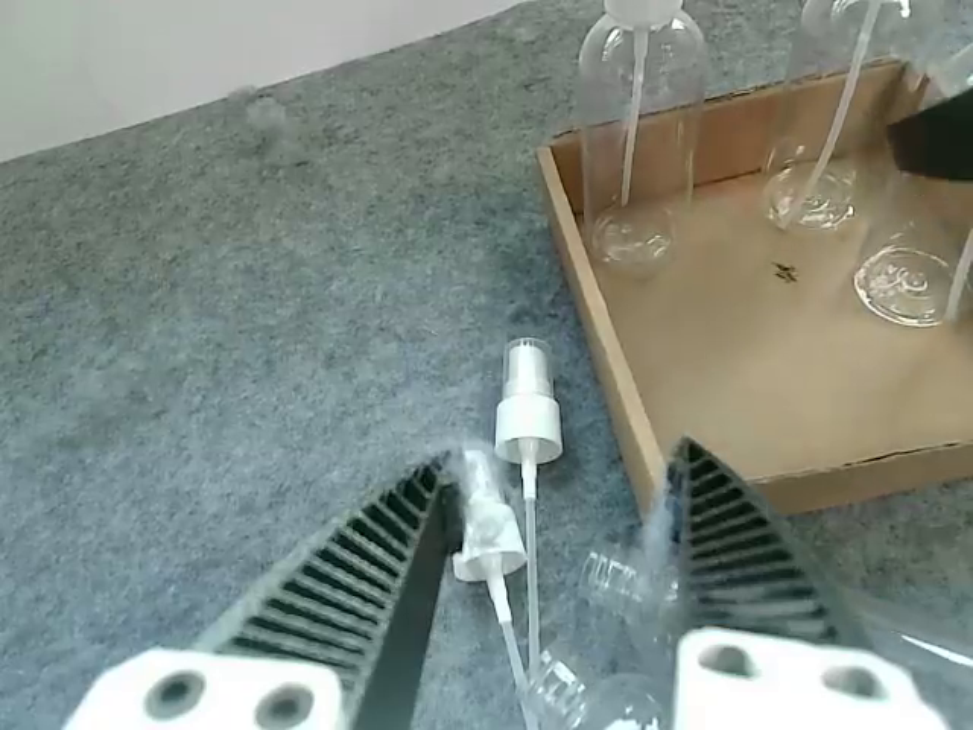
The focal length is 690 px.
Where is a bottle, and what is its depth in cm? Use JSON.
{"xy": [643, 53], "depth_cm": 21.0}
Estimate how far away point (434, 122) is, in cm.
35.1
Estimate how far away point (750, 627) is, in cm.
8.4
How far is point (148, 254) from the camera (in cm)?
32.8
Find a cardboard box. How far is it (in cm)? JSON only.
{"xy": [832, 403], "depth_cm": 23.5}
